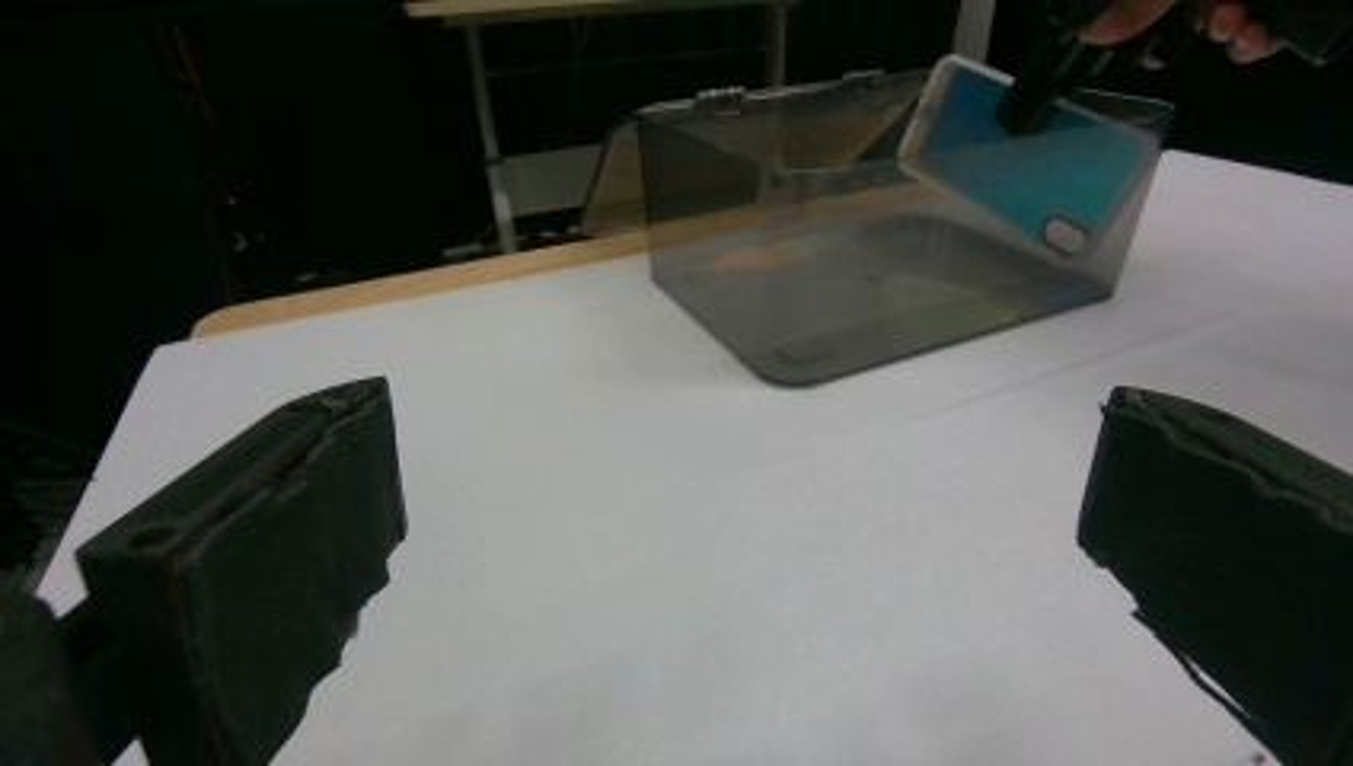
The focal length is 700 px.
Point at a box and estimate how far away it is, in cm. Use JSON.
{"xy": [844, 263], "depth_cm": 29.0}
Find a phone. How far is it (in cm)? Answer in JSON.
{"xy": [1054, 180], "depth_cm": 31.6}
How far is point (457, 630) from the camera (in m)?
0.211
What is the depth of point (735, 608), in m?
0.213
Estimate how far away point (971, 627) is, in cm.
20.3
